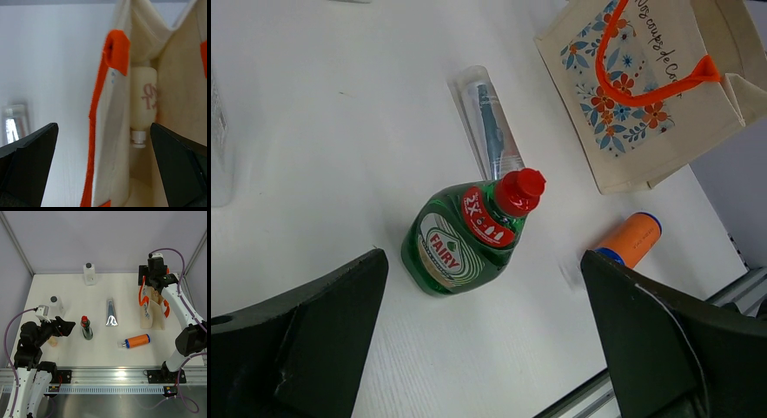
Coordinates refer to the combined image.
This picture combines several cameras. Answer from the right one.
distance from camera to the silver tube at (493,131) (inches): 18.3
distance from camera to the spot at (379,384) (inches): 12.2
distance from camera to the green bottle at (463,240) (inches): 10.4
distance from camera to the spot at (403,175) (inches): 15.9
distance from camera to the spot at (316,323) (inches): 3.4
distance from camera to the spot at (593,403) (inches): 16.1
